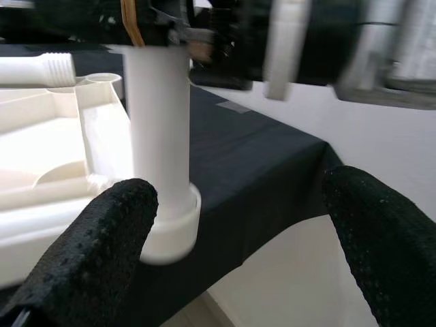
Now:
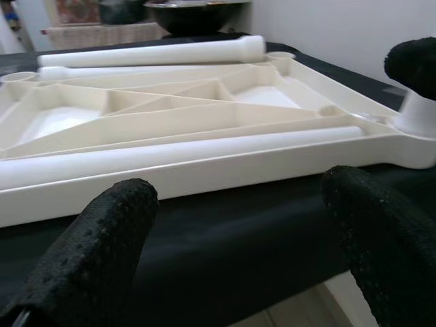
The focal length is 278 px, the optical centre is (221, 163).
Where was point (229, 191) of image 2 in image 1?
out of view
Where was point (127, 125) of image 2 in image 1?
out of view
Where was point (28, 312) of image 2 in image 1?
on the gripper
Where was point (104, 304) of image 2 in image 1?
on the gripper
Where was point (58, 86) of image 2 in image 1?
out of view
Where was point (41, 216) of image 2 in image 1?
out of view
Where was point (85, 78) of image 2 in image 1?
out of view
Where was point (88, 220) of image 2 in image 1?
on the gripper
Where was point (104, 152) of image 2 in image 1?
out of view
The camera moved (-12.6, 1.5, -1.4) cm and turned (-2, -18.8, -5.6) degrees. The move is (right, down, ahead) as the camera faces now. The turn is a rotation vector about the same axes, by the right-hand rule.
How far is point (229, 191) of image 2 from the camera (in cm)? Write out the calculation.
Match in image 1: out of view, so can't triangulate
Depth by eye ≈ 20.0 cm
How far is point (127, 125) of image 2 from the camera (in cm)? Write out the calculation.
Match in image 1: out of view, so can't triangulate
Depth by eye ≈ 27.4 cm
